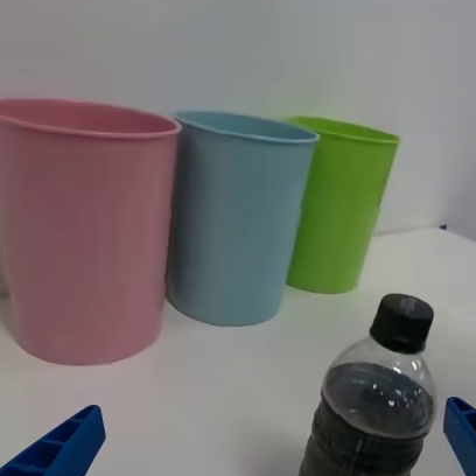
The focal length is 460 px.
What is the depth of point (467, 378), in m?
0.53
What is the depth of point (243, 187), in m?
0.47
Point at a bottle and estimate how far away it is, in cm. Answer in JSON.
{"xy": [365, 435], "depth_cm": 25.4}
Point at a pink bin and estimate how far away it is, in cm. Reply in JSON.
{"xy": [85, 232], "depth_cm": 38.7}
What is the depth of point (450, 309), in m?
0.69
